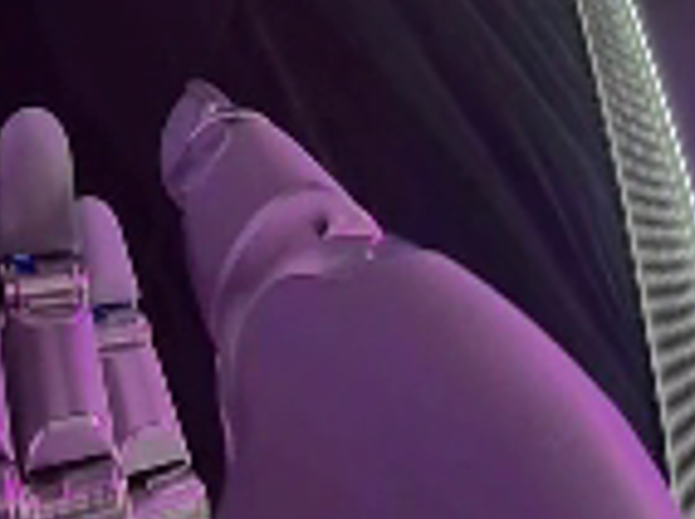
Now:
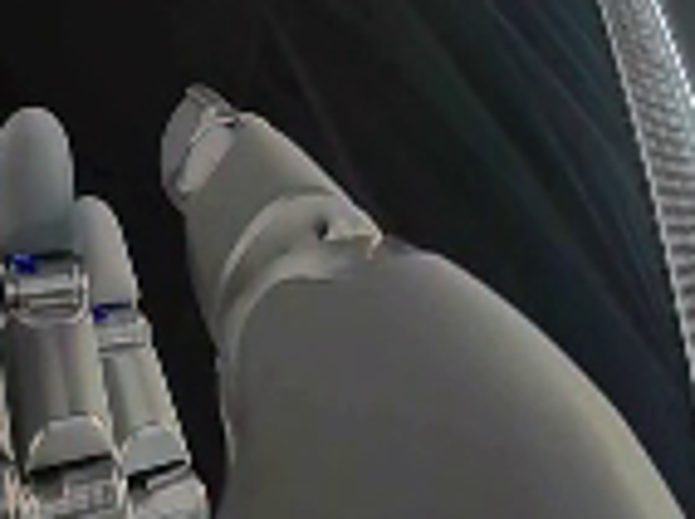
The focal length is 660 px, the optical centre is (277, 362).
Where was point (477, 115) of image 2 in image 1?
[449, 111]
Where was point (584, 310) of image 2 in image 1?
[550, 313]
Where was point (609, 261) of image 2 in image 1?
[577, 267]
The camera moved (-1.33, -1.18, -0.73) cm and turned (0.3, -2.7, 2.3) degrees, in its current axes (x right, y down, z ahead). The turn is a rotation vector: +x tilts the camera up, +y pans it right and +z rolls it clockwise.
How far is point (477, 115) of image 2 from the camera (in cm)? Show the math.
Match in image 1: (449, 111)
Lens distortion: too large to triangulate
Depth: about 118.8 cm
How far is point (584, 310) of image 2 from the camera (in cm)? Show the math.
Match in image 1: (550, 313)
Lens distortion: too large to triangulate
Depth: about 118.3 cm
